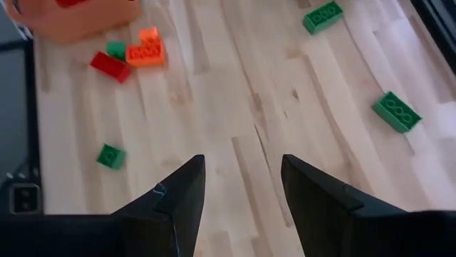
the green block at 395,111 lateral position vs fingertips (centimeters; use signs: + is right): +25.7
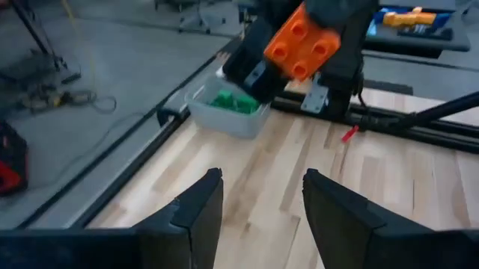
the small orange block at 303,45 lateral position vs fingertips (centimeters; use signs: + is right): +2.5
